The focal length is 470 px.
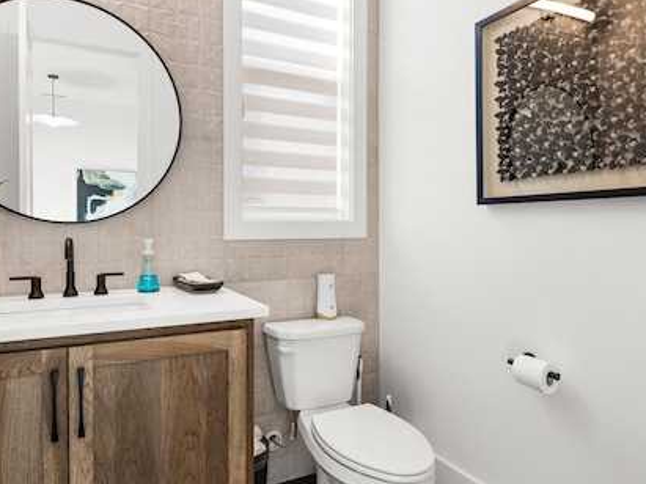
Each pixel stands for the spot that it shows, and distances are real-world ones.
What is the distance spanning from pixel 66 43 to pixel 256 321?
1275mm

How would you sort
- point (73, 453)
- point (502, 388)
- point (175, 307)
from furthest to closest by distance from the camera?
point (502, 388), point (175, 307), point (73, 453)

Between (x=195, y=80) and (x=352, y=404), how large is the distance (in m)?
1.51

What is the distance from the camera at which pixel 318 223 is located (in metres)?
2.13

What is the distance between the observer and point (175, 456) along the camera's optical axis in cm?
136

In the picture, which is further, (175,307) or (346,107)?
(346,107)

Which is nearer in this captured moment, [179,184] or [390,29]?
[179,184]

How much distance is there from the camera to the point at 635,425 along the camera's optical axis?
1.36 m

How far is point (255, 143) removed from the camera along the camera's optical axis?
2.02 meters

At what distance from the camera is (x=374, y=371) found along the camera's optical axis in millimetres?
2299

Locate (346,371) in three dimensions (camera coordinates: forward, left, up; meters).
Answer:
(1.95, -0.09, -0.53)

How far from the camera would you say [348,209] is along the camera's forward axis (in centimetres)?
224

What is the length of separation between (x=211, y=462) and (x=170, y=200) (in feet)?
3.14

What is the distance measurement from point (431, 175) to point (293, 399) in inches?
41.7

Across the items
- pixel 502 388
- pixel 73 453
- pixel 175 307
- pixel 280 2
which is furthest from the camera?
pixel 280 2

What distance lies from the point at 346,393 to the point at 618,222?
44.8 inches

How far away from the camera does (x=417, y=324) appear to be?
6.85 feet

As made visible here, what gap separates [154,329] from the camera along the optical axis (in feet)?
4.30

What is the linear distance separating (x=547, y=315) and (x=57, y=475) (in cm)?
151

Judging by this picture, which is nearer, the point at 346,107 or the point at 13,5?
the point at 13,5

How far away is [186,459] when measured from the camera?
137cm

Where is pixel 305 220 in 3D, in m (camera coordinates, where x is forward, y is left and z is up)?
(2.10, 0.08, 0.09)

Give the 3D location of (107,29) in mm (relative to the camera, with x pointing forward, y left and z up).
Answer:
(1684, 793, 781)
